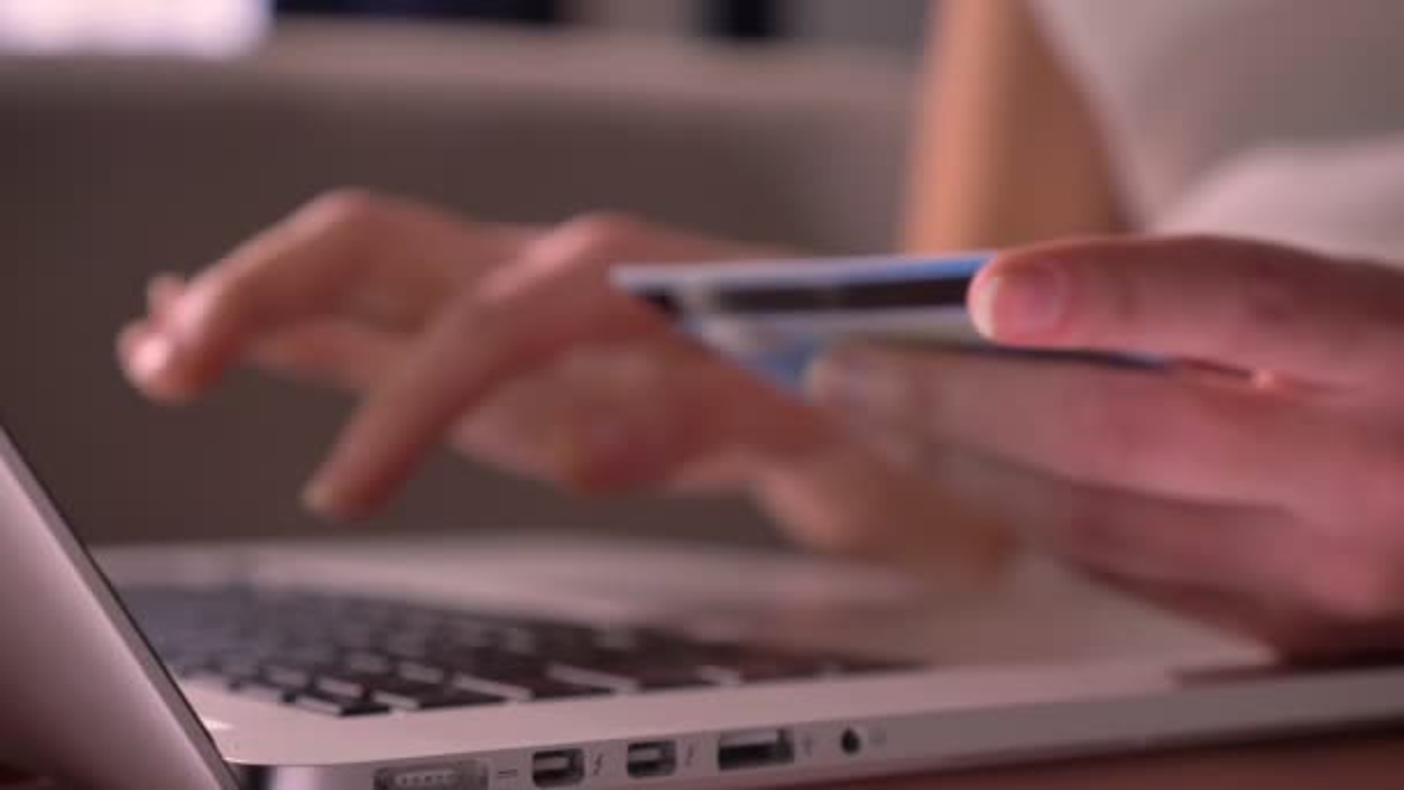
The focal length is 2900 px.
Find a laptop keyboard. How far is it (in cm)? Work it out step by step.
Pixel: (435, 650)
Edge pixels: (144, 629), (892, 671)
Span in pixels = √((892 - 144)² + (671 - 629)²) = 749 px
Actual span ≈ 13.5 cm
Depth = focal length × actual span / span in pixels = 2900 × 13.5 / 749 = 52.3 cm
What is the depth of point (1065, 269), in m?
0.429
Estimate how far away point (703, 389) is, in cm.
70.5
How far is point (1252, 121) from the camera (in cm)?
70.4
